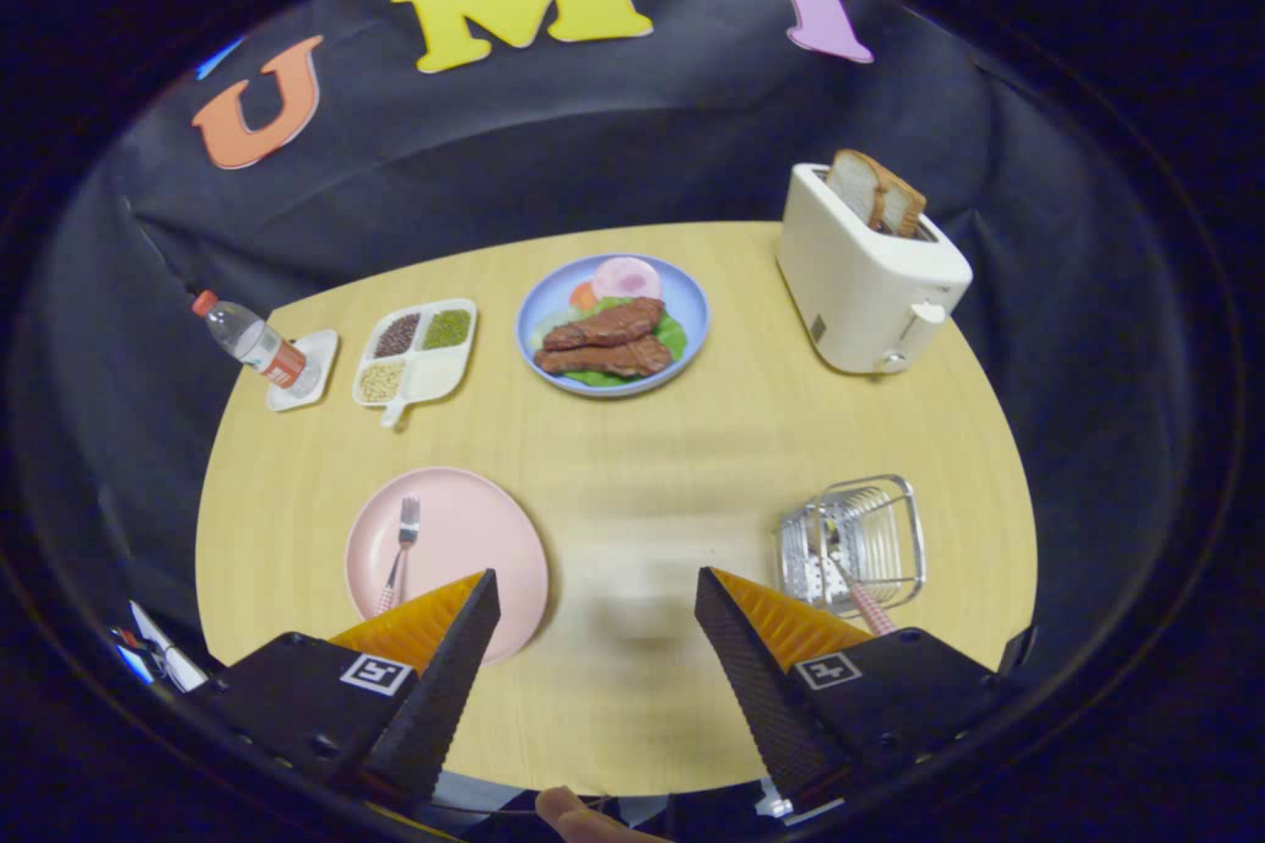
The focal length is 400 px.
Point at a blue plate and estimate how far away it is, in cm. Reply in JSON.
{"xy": [546, 298], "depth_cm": 43.3}
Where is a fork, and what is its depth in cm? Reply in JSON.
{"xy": [410, 501], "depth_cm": 33.3}
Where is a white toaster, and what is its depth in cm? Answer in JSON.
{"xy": [879, 286], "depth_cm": 23.5}
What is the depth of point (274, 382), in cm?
38.8
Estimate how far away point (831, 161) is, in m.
0.450
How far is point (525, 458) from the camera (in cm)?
35.6
